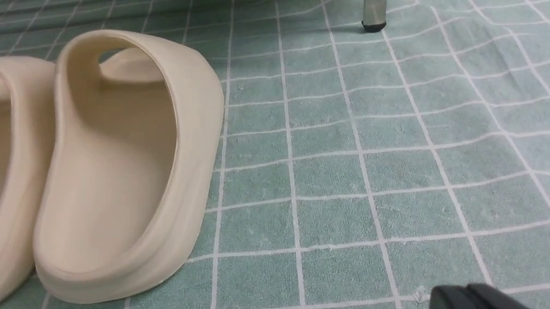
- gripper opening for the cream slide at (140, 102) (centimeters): 9.6
